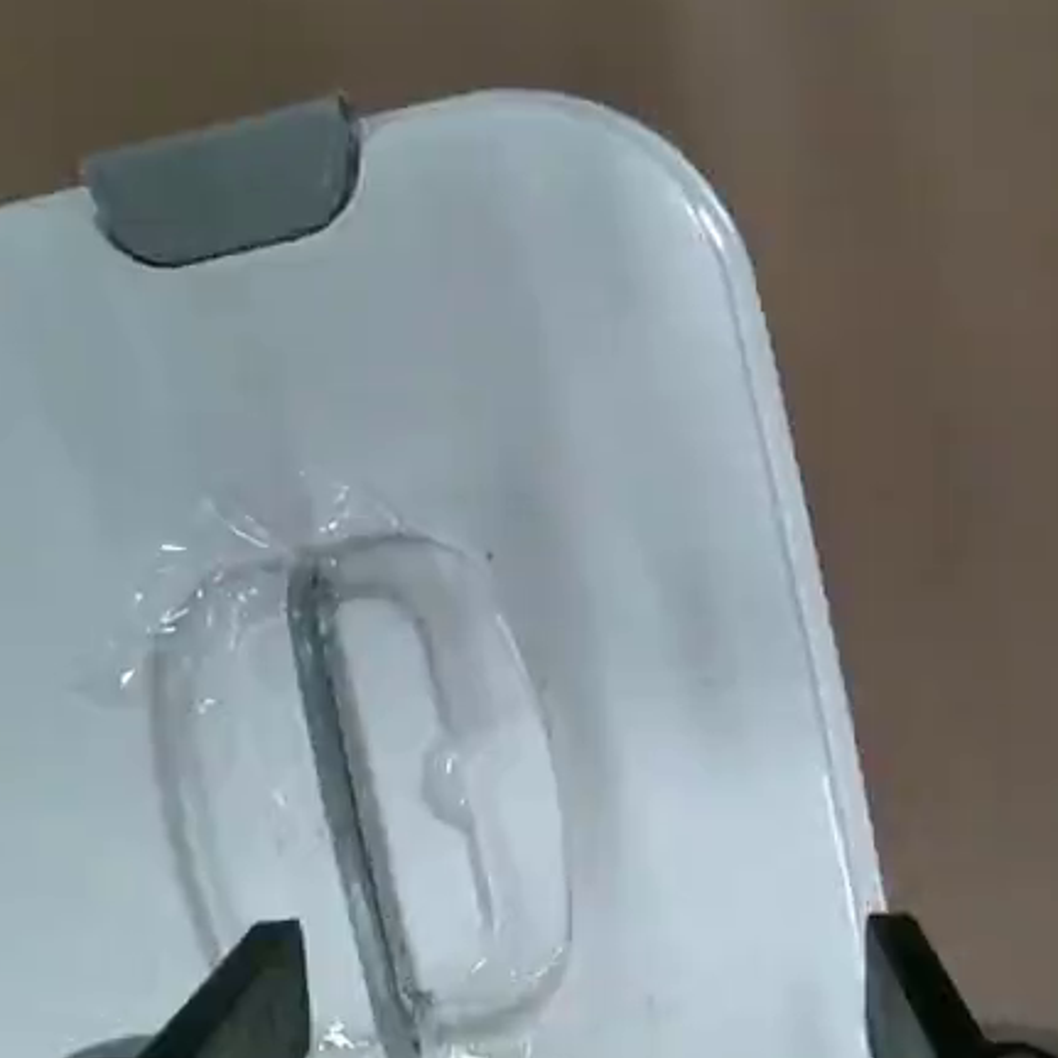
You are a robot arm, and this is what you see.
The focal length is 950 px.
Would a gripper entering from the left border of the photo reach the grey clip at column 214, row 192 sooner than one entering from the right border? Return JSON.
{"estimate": "yes"}

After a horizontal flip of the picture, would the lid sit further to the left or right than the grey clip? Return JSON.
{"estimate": "left"}

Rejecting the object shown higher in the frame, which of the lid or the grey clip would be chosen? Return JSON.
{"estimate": "the lid"}

